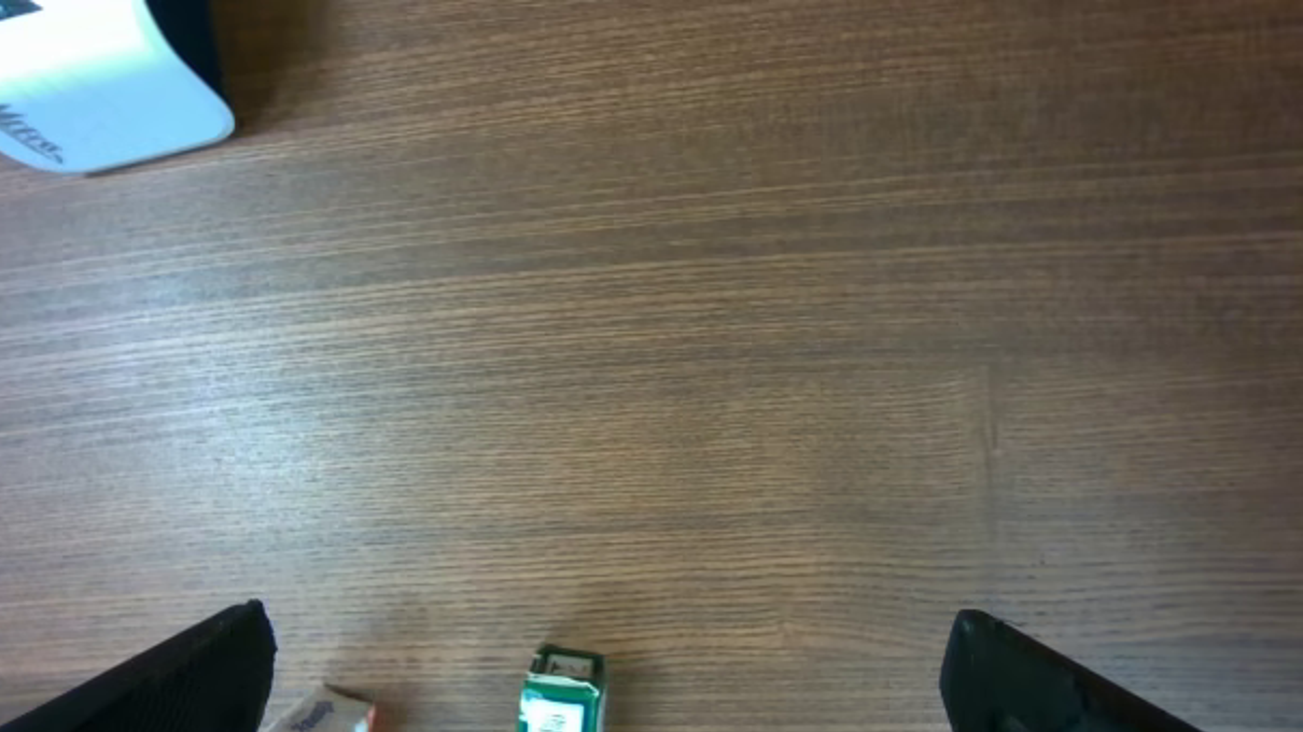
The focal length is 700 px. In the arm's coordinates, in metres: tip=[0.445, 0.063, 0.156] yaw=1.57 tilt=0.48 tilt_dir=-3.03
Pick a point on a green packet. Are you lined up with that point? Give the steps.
Green packet: pixel (563, 687)
Spot straight below the gripper: (634, 503)
Error right in the picture ≈ -0.023 m
Error up in the picture ≈ -0.058 m
Picture right, in the arm's axes = (cos(yaw), sin(yaw)) = (cos(1.57), sin(1.57)) = (0.001, 1.000)
Picture up, in the arm's axes = (-sin(yaw), cos(yaw)) = (-1.000, 0.001)
Move = error right · picture right + error up · picture up = -0.023 · (0.001, 1.000) + (-0.058) · (-1.000, 0.001) = (0.058, -0.023) m
Target = tip + move = (0.445, 0.063) + (0.058, -0.023) = (0.503, 0.040) m
Length of the move = √(0.058² + (-0.023)²) = 0.062 m
Lined up (within 0.02 m)? 0.062 ≥ 0.02, so no
